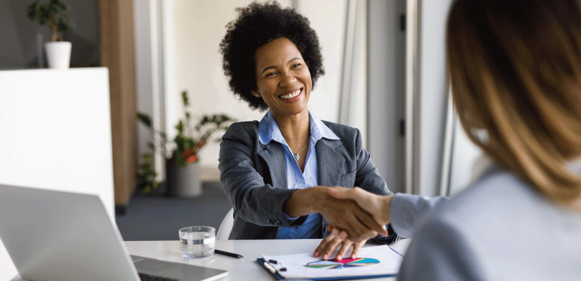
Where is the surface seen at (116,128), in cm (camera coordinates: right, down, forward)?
(-160, -11, 459)

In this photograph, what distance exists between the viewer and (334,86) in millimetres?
4766

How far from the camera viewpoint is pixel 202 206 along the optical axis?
5.05 meters

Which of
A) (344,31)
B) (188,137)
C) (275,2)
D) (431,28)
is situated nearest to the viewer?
(275,2)

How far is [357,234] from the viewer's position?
1313mm

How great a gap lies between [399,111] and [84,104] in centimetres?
253

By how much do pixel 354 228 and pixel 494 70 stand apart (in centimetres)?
79

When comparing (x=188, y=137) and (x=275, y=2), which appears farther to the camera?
(x=188, y=137)

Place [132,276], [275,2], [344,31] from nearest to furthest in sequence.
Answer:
[132,276], [275,2], [344,31]

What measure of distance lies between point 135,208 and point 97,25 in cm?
180

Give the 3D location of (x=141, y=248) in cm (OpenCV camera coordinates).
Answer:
(-43, 31, 144)

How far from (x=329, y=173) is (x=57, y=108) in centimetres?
171

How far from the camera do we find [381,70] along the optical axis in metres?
4.29

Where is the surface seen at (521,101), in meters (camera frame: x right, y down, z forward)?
(0.27, -0.05, 0.58)

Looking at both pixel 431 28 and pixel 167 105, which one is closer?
pixel 431 28

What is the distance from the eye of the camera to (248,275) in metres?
1.20

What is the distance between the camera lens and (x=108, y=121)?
3.78 m

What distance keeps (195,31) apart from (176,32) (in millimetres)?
244

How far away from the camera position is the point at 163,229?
169 inches

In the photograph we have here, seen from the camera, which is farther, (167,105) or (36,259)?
(167,105)

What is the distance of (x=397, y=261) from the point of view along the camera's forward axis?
128 centimetres

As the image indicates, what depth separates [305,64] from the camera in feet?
6.33

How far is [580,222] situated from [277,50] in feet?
4.70
